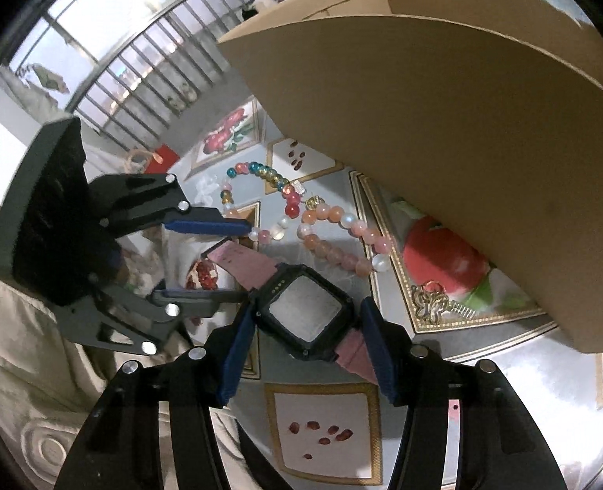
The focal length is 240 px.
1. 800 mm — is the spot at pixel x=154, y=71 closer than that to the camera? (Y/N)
N
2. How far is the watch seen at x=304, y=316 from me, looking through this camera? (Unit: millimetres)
109 mm
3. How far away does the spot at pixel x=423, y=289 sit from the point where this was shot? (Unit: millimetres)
109 mm
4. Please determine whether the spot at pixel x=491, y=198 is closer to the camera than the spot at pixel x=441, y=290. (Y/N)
Y
